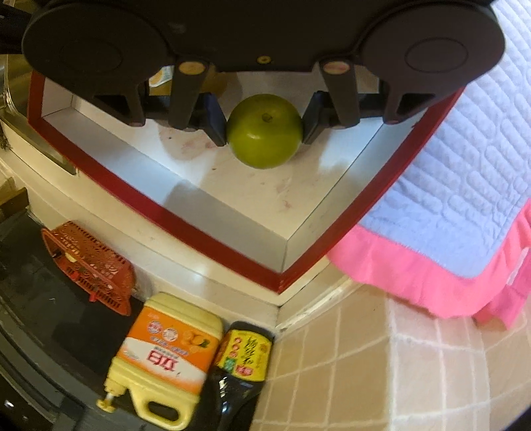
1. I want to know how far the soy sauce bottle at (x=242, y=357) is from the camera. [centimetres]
approx. 32.4 cm
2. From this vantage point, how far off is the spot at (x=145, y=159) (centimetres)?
approx. 21.8 cm
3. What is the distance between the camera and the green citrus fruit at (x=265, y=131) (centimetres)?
approx. 13.1 cm
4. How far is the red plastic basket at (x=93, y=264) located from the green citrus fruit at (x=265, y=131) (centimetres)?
approx. 35.6 cm
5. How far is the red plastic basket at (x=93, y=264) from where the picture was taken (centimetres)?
approx. 31.2 cm
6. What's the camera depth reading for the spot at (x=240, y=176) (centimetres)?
approx. 21.5 cm
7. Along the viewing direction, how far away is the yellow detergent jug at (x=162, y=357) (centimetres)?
approx. 29.3 cm
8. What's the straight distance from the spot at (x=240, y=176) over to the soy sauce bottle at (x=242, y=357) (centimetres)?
approx. 28.7 cm
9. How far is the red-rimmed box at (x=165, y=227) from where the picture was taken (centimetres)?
approx. 17.8 cm
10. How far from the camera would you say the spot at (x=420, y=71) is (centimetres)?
approx. 5.3 cm
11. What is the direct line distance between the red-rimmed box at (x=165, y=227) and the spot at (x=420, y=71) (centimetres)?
approx. 18.2 cm
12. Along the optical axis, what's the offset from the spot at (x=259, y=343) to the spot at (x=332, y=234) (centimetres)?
approx. -19.3 cm
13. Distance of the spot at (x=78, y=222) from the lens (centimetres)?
approx. 36.4 cm
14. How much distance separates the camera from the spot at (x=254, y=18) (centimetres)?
approx. 4.4 cm
